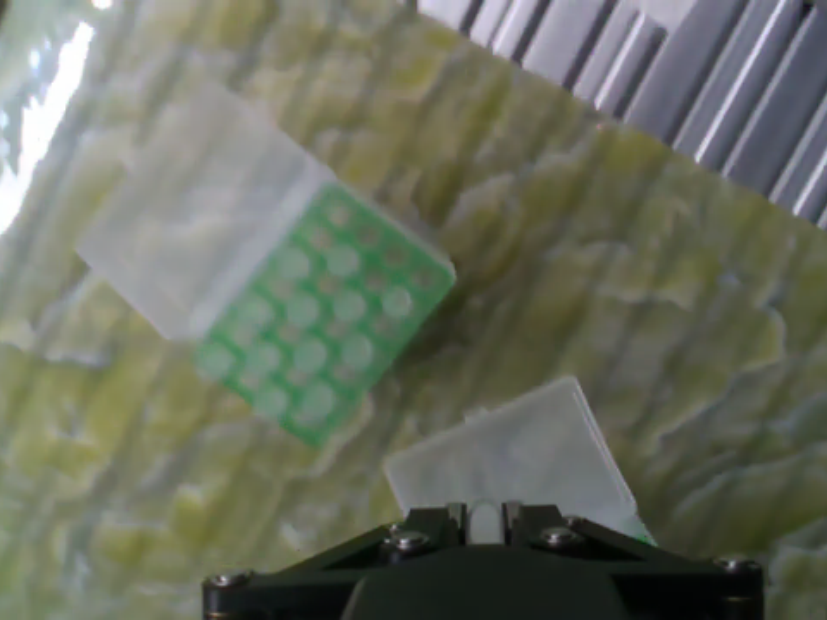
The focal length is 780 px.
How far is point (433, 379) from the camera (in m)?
0.556
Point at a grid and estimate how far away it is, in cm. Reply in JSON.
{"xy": [304, 343], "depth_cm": 40.6}
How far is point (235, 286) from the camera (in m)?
0.409
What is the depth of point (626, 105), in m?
0.539
